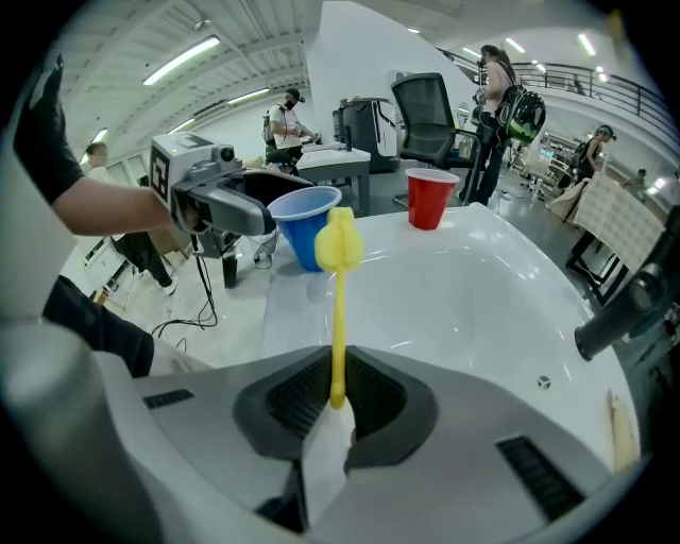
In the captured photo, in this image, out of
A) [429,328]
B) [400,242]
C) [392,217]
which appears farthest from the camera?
[392,217]

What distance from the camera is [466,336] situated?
13.3 centimetres

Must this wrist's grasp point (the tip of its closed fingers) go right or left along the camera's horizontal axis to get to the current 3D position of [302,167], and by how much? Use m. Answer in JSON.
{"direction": "left", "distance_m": 0.198}

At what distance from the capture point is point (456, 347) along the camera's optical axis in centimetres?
12.9

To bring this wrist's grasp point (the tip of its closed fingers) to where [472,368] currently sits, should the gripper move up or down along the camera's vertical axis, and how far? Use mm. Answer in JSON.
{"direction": "down", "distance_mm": 42}

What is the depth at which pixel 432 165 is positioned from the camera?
36.02 inches

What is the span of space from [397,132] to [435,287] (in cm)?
267.8

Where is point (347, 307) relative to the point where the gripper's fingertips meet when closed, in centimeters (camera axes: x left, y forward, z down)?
(-1.6, 6.2, -1.1)

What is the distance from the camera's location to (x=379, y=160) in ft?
6.746

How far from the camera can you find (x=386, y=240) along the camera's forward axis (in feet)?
0.735

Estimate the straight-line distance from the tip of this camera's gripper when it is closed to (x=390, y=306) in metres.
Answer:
0.086

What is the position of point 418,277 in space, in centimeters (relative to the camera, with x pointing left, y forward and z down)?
(-9.4, 18.1, 1.1)

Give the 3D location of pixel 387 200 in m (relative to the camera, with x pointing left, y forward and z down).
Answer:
(-0.492, 1.553, -0.710)

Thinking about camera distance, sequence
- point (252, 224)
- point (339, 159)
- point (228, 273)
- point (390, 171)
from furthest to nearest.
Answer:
point (390, 171)
point (228, 273)
point (339, 159)
point (252, 224)

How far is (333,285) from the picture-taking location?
0.580 feet

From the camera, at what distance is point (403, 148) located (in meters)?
1.105

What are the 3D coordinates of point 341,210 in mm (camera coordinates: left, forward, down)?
(-2, 138, -52)

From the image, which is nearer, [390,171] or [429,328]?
[429,328]

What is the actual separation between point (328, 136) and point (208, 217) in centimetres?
299.1

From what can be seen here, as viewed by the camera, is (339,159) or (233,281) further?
(233,281)

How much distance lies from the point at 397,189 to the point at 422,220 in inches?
70.75

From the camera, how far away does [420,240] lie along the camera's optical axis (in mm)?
215

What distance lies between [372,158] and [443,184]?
240.2 cm

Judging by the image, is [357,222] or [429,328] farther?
[357,222]

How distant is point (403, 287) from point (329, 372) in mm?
122

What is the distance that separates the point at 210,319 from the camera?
1.048 metres

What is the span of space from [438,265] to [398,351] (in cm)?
11.9
